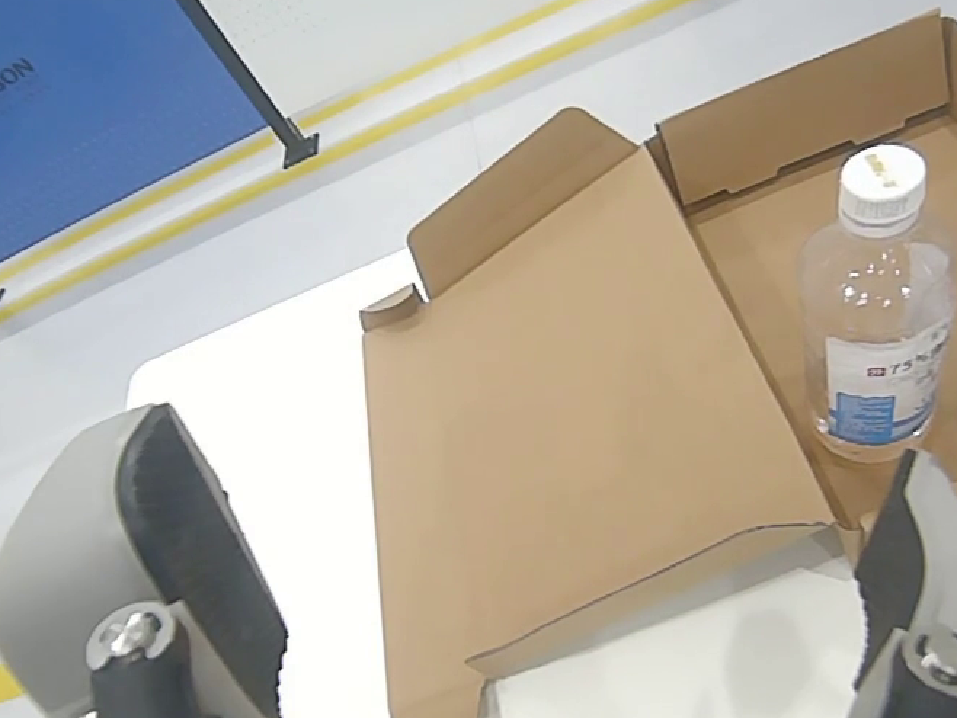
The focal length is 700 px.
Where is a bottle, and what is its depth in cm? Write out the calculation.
Location: (877, 271)
Edge pixels: (803, 308), (954, 298)
Size in the image = sqrt((954 - 803)**2 + (308 - 298)**2) = 151 px
True size ~ 6.0 cm
Depth = focal length * true size / size in the image = 700 * 6.0 / 151 = 27.8 cm
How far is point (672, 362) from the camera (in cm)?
39.9
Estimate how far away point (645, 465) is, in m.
0.379
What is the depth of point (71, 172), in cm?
238.9
